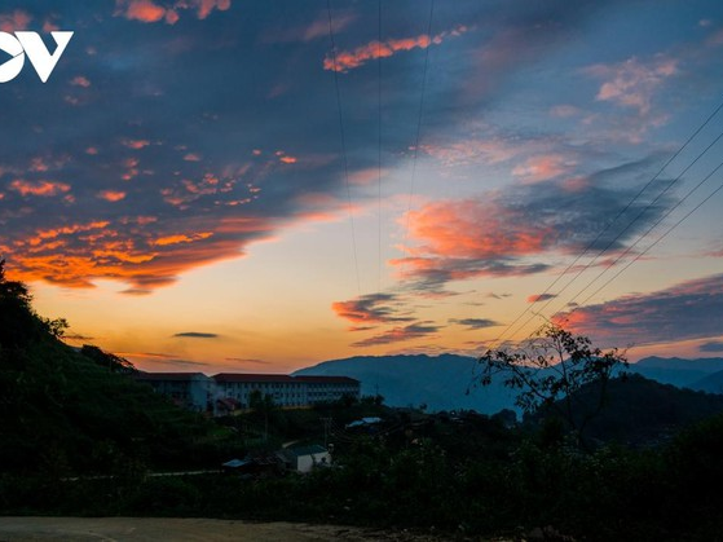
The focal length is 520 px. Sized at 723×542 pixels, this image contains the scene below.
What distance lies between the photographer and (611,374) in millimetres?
26066

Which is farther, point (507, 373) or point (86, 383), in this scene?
point (86, 383)

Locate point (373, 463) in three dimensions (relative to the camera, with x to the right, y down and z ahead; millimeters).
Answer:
(414, 7013, 19018)

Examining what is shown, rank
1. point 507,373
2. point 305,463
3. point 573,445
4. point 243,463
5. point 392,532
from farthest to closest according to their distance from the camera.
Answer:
point 305,463, point 243,463, point 507,373, point 573,445, point 392,532

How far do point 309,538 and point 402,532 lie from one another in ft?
8.03

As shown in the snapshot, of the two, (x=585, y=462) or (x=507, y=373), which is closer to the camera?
(x=585, y=462)

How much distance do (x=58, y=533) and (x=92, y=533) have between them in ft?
2.96

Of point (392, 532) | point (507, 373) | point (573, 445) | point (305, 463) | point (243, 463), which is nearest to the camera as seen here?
point (392, 532)

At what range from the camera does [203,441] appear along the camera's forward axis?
201 ft

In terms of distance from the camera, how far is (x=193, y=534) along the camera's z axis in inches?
559

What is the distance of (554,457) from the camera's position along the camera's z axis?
52.2ft

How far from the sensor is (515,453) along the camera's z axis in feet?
54.5

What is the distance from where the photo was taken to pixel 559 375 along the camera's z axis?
26.8 m

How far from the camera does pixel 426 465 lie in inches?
712

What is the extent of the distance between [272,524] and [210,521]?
2.33m

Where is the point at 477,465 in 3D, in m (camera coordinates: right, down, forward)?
(3.76, 6.29, 17.04)

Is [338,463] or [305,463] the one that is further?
[305,463]

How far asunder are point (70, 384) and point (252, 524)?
58.7 m

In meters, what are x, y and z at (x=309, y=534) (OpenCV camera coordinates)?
(-1.37, 6.96, 13.73)

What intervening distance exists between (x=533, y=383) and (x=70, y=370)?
65833mm

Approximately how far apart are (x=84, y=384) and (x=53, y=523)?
57084 mm

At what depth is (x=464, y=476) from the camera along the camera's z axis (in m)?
16.8

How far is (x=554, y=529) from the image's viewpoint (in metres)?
12.2
